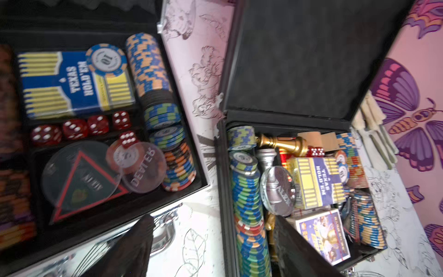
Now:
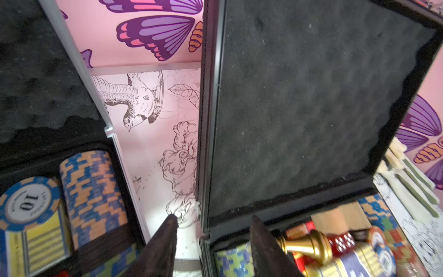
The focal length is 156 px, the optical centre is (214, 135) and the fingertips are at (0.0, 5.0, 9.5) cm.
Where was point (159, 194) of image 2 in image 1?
[188, 91]
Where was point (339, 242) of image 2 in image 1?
[314, 150]
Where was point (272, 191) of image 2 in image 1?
[274, 105]
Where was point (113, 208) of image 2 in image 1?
[165, 77]
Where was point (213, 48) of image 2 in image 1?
out of view
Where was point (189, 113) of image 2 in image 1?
[215, 41]
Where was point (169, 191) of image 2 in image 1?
[195, 92]
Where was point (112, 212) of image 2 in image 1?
[165, 79]
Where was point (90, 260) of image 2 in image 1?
[154, 100]
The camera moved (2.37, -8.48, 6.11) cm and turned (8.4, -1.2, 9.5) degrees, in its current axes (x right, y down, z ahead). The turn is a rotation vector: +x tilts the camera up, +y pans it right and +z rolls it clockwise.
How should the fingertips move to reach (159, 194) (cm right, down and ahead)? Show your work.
Match in image 1: (188, 91)
Lens distortion: small, but non-square pixels can throw off triangulation
Estimated depth ~ 18.3 cm
Right of the camera ~ -6.4 cm
Down from the camera ~ 6.4 cm
From the fingertips = (right, down, depth) - fingertips = (-6.4, 6.4, 18.3) - (0.0, 5.0, 9.5) = (-6.4, 1.4, 8.8) cm
Between the fingers? no
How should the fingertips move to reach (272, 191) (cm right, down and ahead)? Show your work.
Match in image 1: (274, 105)
Lens distortion: small
Corrected for the turn = (274, 105) rotated by (-8.4, 1.2, -9.5) degrees = (273, 118)
Disparity in y = 118 - 191 = -73 px
Pixels from centre = 118 - 135 = -17 px
Depth = (focal length * move down - pixels from centre * move ahead) / disparity = (156 * (-8.48) - (-17) * 6.11) / (-73) = (-1322.88 - (-103.87)) / (-73) = -1219.01 / (-73) = 16.7 cm
Right of the camera ~ 6.2 cm
Down from the camera ~ 5.6 cm
From the fingertips = (right, down, depth) - fingertips = (6.2, 5.6, 16.7) - (0.0, 5.0, 9.5) = (6.2, 0.6, 7.2) cm
Between the fingers? no
